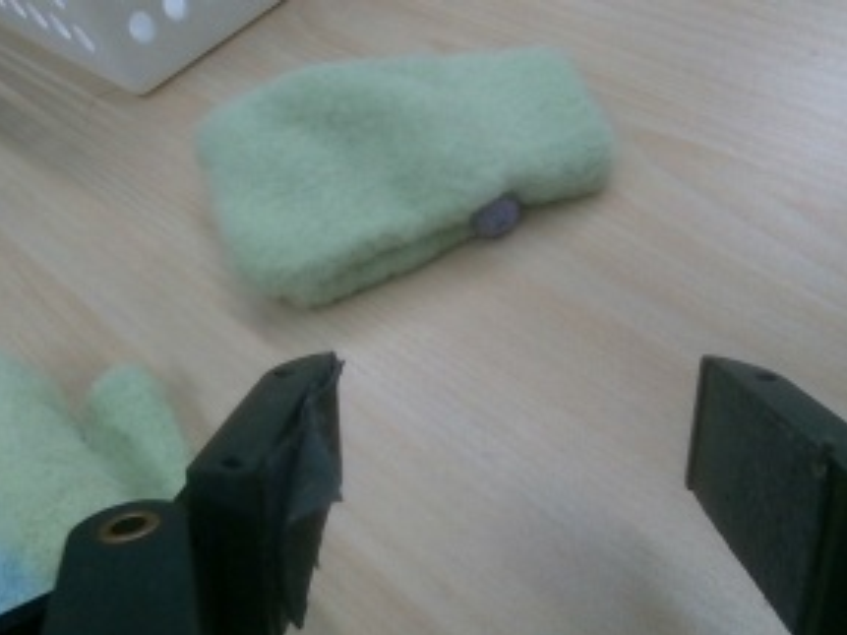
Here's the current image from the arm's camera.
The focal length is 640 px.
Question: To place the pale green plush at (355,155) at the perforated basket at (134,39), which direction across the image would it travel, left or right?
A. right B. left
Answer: B

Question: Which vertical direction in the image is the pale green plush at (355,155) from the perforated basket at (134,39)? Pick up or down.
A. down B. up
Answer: A

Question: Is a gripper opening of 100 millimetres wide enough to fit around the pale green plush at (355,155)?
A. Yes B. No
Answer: A

